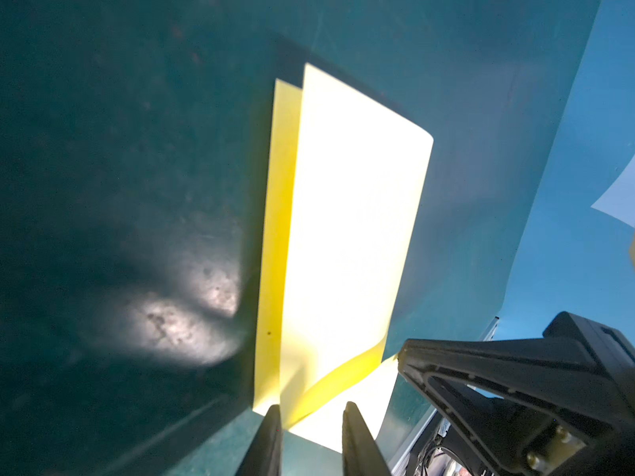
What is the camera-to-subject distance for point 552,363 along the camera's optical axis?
0.113 meters

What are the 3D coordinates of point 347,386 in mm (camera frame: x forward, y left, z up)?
(134, -15, -72)

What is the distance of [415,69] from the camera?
107mm

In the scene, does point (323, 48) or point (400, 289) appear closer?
point (323, 48)

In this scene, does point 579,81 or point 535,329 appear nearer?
point 579,81

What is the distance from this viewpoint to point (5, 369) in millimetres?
46

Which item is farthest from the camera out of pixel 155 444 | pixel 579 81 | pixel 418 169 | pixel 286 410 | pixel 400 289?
pixel 579 81

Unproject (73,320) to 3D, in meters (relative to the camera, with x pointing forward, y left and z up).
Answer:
(0.052, 0.049, -0.015)

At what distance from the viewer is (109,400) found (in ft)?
0.194

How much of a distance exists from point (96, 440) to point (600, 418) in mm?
155

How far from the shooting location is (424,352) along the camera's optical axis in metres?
0.131

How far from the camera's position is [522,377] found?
10.9 centimetres

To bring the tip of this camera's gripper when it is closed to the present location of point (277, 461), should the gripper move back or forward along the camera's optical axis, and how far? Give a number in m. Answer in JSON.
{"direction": "back", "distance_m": 0.018}

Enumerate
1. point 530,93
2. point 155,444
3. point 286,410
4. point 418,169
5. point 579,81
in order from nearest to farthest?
point 155,444
point 286,410
point 418,169
point 530,93
point 579,81

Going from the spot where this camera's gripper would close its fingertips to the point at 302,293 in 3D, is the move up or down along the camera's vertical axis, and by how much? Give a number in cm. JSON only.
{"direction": "up", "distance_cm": 3.6}

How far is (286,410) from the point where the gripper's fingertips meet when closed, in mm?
16

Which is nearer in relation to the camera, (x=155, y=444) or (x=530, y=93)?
(x=155, y=444)

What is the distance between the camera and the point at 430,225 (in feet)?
0.518

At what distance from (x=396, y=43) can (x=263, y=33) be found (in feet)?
0.177

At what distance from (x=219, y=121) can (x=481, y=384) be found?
139mm

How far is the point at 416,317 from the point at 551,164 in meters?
0.368

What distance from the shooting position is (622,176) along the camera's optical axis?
14.18 inches

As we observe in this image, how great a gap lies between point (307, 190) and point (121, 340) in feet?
0.194

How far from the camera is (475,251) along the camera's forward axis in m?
0.259

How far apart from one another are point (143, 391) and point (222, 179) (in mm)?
53

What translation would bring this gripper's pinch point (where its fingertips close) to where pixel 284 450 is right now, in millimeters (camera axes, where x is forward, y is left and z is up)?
(17, 12, -30)

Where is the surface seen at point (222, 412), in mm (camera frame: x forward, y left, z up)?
(84, 31, -53)
